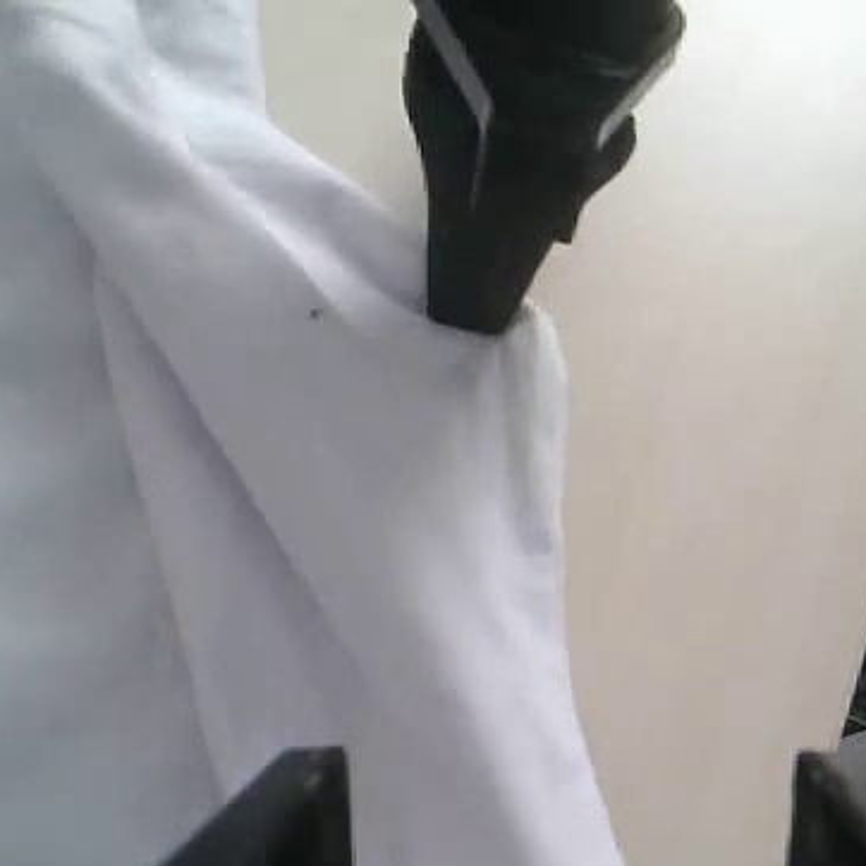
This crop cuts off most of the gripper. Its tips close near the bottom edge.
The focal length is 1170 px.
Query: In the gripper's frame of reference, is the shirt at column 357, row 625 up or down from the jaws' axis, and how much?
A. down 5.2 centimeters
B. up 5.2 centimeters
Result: A
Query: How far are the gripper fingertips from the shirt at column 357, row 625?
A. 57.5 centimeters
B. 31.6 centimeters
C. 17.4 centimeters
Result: C
